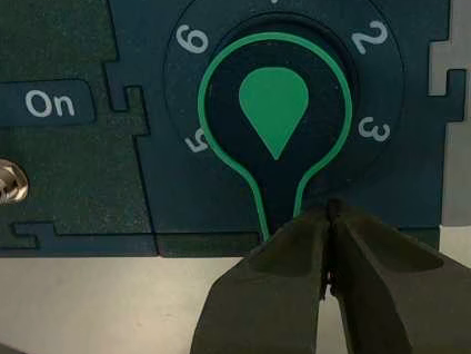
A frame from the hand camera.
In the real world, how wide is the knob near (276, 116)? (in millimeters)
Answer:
roughly 41 millimeters
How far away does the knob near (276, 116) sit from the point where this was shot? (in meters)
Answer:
Around 0.13 meters.
